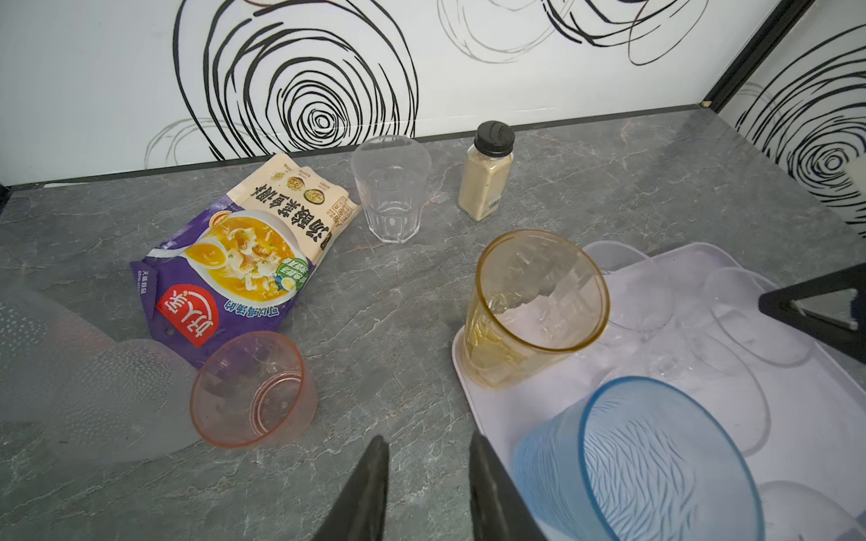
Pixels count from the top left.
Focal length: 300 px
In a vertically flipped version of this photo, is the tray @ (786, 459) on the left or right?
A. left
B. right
B

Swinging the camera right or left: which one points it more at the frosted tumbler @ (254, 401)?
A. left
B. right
A

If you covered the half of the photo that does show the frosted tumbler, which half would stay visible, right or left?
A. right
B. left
A

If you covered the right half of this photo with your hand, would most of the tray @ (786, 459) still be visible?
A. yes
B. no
B

